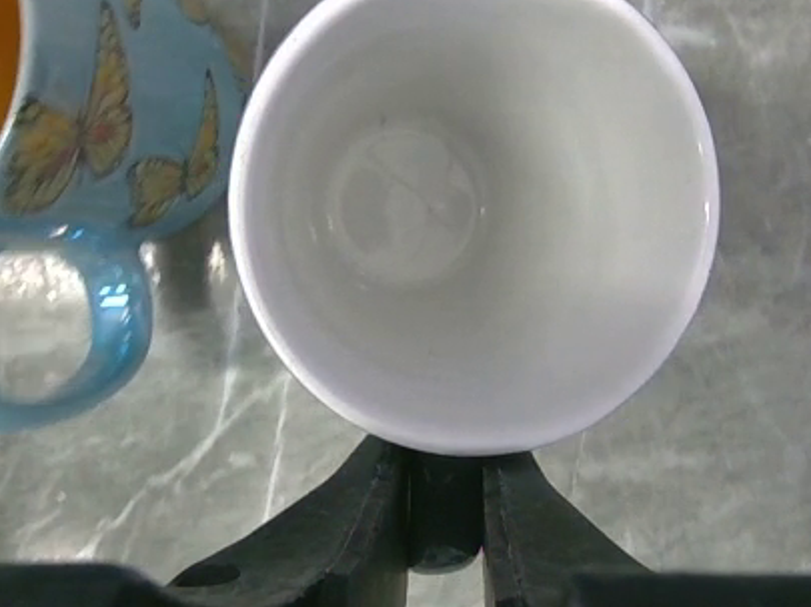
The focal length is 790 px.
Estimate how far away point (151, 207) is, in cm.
20.7
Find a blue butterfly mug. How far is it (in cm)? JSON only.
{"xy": [31, 93], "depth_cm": 13.7}
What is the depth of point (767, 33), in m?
0.24
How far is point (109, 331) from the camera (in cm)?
22.8
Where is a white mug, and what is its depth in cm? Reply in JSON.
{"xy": [475, 173], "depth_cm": 16.2}
